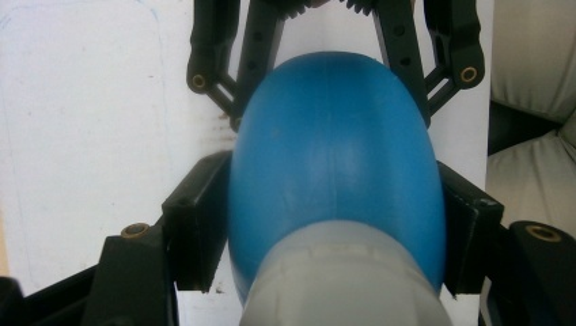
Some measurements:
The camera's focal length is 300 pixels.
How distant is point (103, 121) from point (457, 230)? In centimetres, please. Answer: 33 centimetres
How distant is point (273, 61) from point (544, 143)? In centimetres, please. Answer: 47 centimetres
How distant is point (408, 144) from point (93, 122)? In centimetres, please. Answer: 32 centimetres
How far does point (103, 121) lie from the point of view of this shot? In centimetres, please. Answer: 30 centimetres
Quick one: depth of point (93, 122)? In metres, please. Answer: 0.30 metres
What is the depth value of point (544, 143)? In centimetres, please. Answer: 41 centimetres
